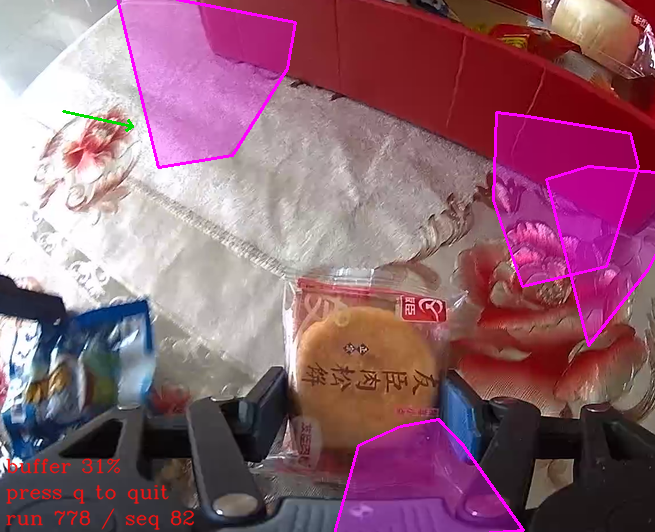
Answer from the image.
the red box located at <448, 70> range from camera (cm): 17.2
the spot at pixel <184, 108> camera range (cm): 23.3
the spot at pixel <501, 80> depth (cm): 15.9
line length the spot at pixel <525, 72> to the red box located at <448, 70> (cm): 3.6
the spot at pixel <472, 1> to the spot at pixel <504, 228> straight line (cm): 21.1
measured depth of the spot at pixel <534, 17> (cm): 26.5
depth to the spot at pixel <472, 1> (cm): 27.5
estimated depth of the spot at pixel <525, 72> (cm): 14.8
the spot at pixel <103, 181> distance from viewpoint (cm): 21.4
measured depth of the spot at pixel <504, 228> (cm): 18.8
